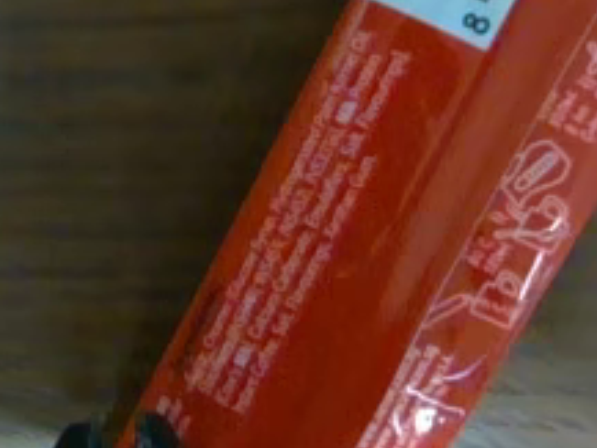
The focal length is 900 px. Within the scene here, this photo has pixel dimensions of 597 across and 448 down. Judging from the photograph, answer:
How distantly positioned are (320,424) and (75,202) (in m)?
0.035

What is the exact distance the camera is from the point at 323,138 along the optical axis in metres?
0.093

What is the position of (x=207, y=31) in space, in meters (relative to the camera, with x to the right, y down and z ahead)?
(-0.010, -0.021, 0.095)

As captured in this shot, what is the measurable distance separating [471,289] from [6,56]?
54 millimetres

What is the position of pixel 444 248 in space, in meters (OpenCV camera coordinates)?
(0.014, 0.002, 0.094)

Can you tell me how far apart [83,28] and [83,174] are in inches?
0.63

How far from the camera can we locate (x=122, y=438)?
0.334ft

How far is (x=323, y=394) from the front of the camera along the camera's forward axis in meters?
0.095

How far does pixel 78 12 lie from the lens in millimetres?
93

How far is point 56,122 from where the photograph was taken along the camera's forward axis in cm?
9.5

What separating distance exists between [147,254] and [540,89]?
1.72 inches

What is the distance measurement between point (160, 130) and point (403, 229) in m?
0.027

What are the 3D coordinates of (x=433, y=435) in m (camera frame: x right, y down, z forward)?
(0.013, 0.022, 0.099)

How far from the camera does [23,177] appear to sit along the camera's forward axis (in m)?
0.096

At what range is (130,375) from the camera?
0.336 ft

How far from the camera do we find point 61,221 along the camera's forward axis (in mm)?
98

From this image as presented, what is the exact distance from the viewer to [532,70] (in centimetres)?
9.2
